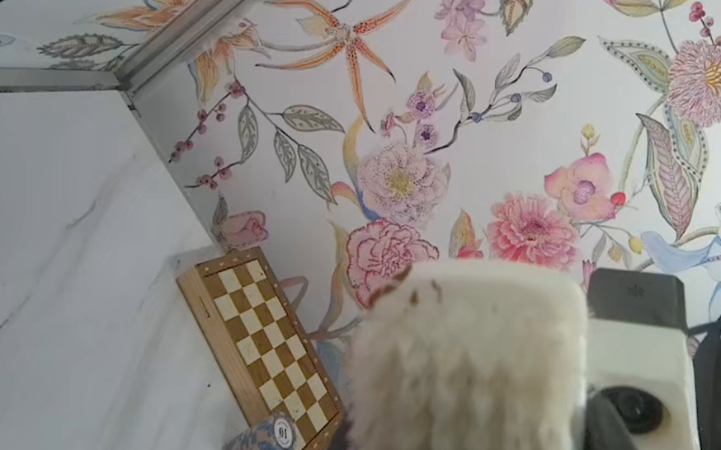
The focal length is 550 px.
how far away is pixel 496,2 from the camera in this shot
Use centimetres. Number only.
67.0
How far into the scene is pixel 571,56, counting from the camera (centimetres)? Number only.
65.2
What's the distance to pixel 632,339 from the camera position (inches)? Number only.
6.0
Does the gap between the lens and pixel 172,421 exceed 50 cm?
yes
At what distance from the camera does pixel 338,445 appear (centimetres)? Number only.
7.9
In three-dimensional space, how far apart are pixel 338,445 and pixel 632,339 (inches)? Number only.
4.2
